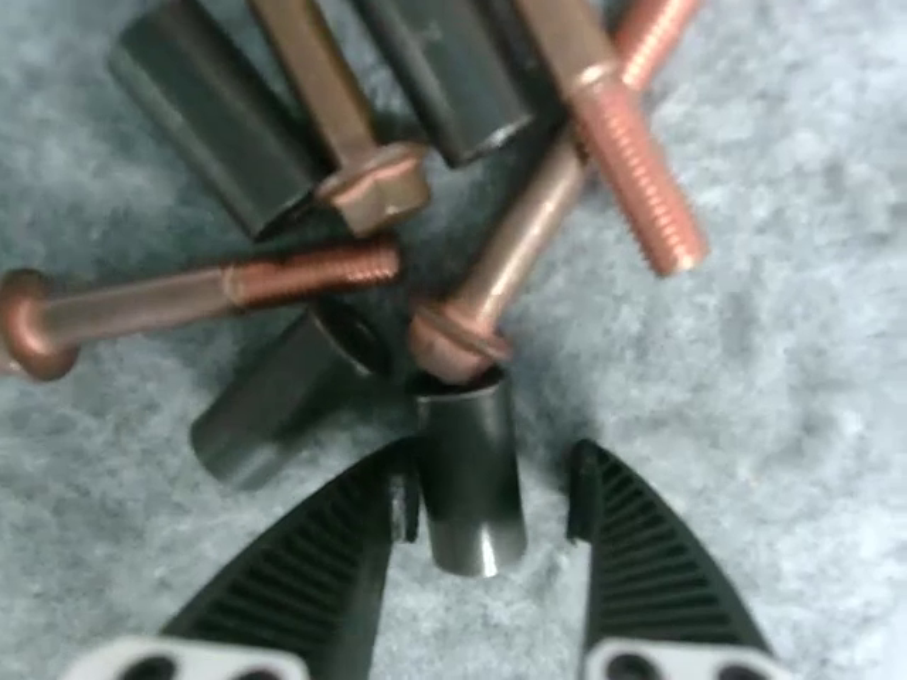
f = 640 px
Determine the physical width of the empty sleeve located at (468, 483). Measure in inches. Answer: 0.6 in
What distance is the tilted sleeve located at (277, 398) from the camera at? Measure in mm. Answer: 100 mm
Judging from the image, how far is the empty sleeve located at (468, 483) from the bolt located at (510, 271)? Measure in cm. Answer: 3.5 cm
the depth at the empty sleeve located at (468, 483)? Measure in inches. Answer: 4.1 in
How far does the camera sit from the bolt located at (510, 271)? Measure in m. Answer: 0.097 m
